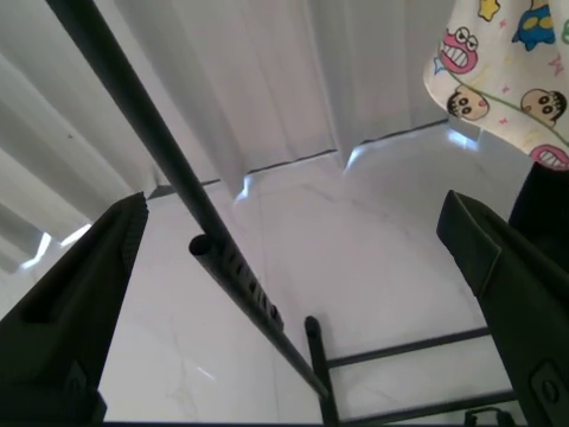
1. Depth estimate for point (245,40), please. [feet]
3.3 feet
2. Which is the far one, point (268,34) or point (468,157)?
Point (468,157)
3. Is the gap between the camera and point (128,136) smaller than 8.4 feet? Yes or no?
Yes
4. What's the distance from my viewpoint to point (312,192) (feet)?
4.4 feet
